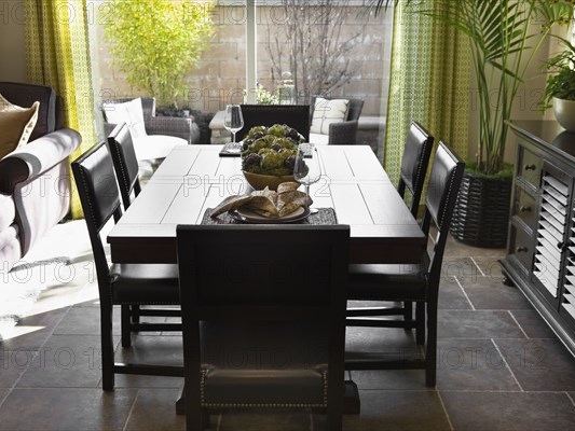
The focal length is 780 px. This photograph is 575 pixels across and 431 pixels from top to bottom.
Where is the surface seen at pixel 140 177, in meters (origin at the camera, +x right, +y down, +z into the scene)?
(-0.99, -0.26, 5.27)

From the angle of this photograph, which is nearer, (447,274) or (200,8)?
(447,274)

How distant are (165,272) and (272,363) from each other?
0.78 m

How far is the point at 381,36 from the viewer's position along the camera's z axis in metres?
4.92

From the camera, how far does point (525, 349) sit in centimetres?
318

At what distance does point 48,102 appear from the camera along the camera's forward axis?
454 centimetres

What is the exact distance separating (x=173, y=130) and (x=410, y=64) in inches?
61.8

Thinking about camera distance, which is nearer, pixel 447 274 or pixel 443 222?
pixel 443 222

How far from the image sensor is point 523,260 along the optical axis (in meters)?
3.59

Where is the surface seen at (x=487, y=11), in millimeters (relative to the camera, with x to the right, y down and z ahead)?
(1100, -1126, 4283)

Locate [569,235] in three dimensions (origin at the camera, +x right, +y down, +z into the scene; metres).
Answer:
(1.09, 0.08, 3.00)

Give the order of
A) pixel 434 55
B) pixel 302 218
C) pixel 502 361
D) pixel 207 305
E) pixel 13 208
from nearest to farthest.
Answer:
1. pixel 207 305
2. pixel 302 218
3. pixel 502 361
4. pixel 13 208
5. pixel 434 55

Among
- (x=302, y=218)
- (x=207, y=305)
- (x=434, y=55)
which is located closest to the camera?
(x=207, y=305)

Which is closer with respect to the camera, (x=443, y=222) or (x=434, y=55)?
(x=443, y=222)

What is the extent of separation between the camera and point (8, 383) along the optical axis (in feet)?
9.43

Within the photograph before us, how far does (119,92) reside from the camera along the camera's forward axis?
503cm

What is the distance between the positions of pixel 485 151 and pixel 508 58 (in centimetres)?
61

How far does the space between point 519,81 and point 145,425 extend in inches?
119

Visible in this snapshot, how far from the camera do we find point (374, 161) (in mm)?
3407

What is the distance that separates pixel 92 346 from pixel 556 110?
2.22 meters

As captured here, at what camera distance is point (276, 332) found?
2244mm

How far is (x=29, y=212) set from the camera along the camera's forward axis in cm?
404

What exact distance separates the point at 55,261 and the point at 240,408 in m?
2.43
